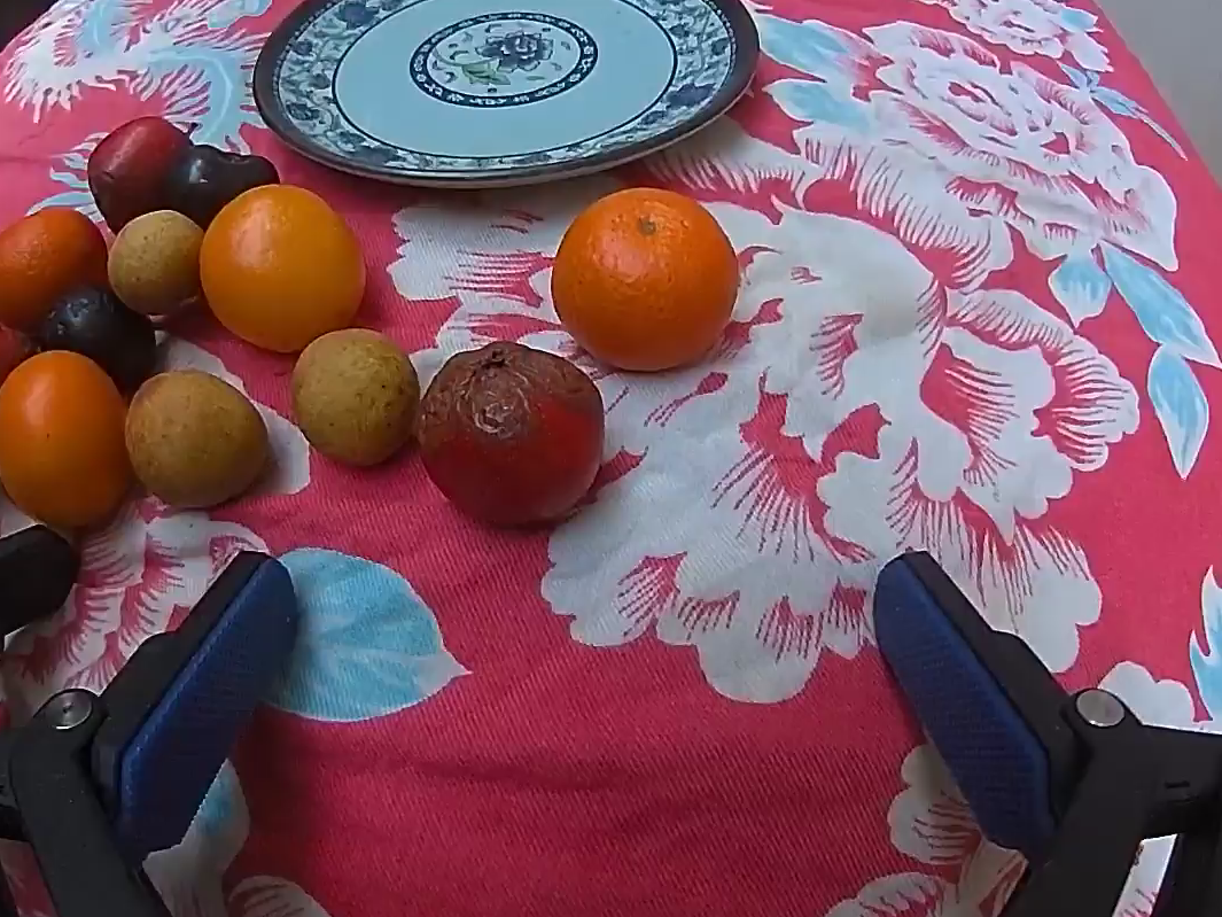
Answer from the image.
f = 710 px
Tap the orange @ (644, 273) on its left side, camera view. Does the orange @ (644, 273) end up closer or farther, relative to the dull yellow fruit @ (351, 381)?
Answer:
Farther.
Which way should the dull yellow fruit @ (351, 381) be pushed to move it toward the middle of the photo, left or right?
Answer:
Right.
Taking image rows numbered from the top, is the row of the orange @ (644, 273) minus the row of the dark fruit @ (511, 422) positive or negative?
Answer:
Negative.
